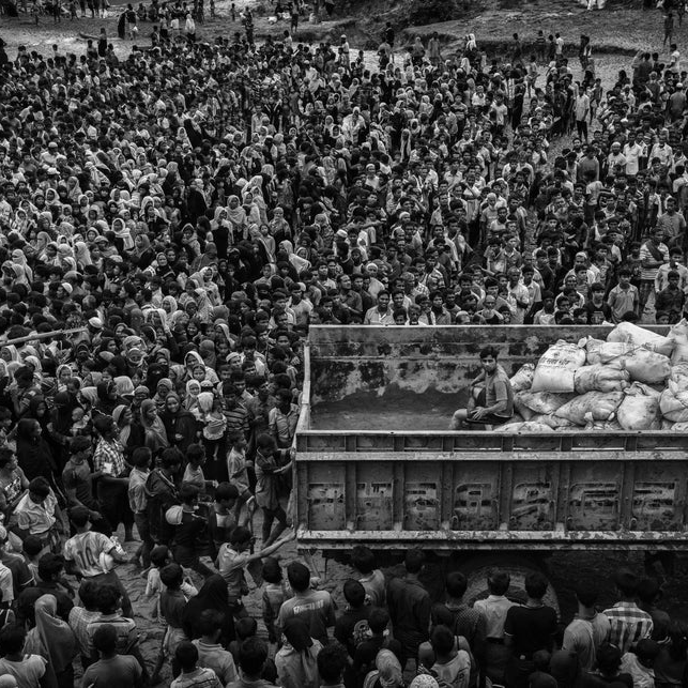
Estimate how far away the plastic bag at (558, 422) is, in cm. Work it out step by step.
Edge pixels: (537, 416), (577, 429)
Real size ≈ 37.7 cm
Size in the image = √((577 - 537)² + (429 - 416)²) = 42 px
Focal length ≈ 950 px
Depth = focal length · real size / size in the image = 950 · 37.7 / 42 = 852.7 cm
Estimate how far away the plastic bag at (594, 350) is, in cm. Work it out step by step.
Edge pixels: (577, 342), (606, 342)
Real size ≈ 27.7 cm
Size in the image = 606 - 577 = 29 px
Depth = focal length · real size / size in the image = 950 · 27.7 / 29 = 907.4 cm
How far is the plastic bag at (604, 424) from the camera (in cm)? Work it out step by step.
Edge pixels: (585, 427), (622, 428)
Real size ≈ 32.7 cm
Size in the image = √((622 - 585)² + (428 - 427)²) = 37 px
Depth = focal length · real size / size in the image = 950 · 32.7 / 37 = 839.6 cm
